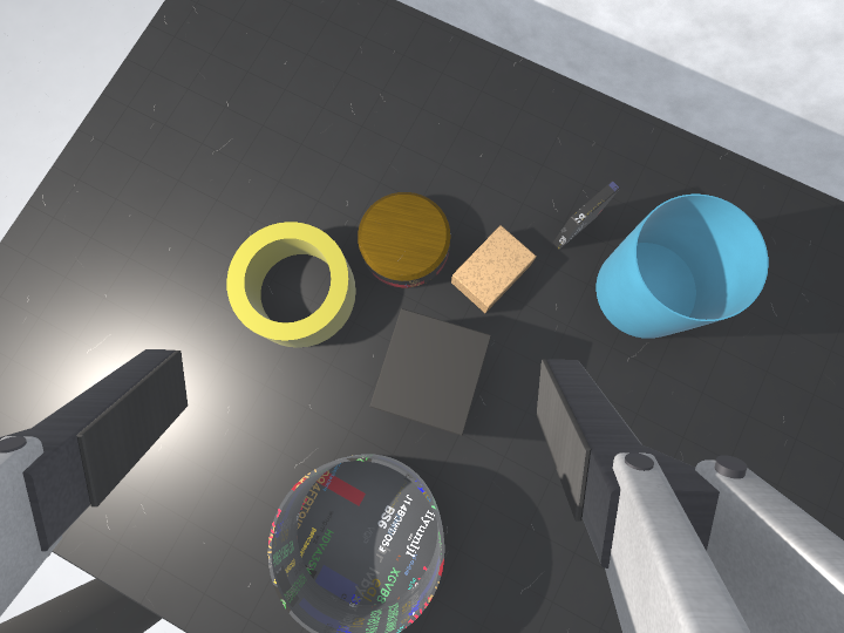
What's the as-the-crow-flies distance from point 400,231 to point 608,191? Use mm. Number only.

183

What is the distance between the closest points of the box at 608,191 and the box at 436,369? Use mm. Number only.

121

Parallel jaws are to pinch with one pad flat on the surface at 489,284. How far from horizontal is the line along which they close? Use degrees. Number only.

90

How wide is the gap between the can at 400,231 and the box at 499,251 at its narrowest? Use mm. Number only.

15

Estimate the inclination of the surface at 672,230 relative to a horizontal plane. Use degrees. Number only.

88

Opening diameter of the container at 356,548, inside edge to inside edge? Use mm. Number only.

127

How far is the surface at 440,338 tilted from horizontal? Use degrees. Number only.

0

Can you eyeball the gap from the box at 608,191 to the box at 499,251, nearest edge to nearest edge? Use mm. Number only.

31

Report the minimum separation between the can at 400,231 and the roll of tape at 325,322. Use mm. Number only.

15

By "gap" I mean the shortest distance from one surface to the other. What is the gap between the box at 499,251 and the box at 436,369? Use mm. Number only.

32

